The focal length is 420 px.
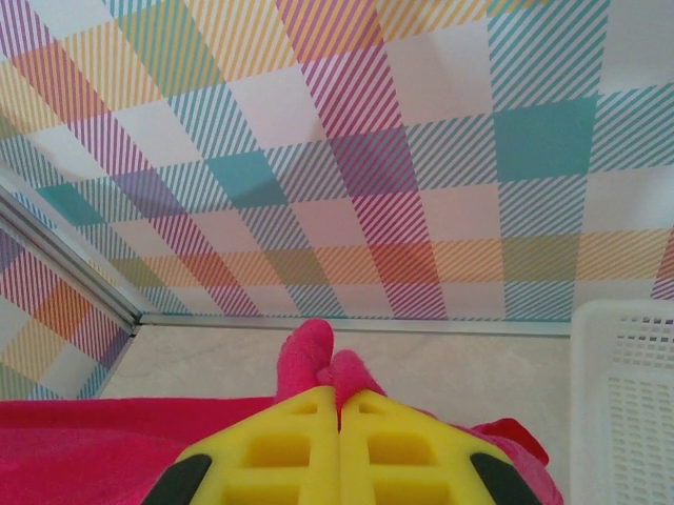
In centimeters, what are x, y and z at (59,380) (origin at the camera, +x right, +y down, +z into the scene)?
(-52.3, 24.2, 78.6)

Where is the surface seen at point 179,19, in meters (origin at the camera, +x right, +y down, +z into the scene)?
(-0.148, -0.228, 0.399)

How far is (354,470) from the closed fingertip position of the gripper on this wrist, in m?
0.034

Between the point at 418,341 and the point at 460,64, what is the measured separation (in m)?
0.410

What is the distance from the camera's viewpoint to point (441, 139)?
16.98 inches

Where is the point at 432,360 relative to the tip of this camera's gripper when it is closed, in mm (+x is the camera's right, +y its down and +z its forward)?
(147, 123, 521)

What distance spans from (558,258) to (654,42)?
0.260 metres

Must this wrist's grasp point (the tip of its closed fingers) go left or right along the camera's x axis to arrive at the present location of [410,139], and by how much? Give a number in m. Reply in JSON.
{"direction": "right", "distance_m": 0.082}

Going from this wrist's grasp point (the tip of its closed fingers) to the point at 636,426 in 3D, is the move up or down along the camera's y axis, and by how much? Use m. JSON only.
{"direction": "down", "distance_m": 0.164}

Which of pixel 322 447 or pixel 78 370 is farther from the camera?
pixel 78 370

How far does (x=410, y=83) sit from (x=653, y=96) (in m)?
0.208

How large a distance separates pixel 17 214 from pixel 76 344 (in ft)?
0.909

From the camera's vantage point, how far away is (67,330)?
2.644 feet

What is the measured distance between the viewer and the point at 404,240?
557 millimetres

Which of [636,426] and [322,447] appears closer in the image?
[322,447]

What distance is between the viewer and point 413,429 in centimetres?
7.0

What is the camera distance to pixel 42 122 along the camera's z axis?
549mm

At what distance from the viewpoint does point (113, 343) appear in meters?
0.897

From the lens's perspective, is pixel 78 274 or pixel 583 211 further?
pixel 78 274

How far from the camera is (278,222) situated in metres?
0.591

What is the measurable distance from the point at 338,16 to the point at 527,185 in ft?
0.861

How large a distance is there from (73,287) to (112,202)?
0.285 meters

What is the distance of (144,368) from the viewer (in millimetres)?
787

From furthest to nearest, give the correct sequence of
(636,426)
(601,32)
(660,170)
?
(636,426), (660,170), (601,32)

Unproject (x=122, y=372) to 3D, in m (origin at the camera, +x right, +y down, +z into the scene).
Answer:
(-0.406, 0.231, 0.797)

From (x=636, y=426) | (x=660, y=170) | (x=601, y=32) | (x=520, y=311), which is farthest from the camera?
(x=520, y=311)

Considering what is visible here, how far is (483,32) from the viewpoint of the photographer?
0.346 meters
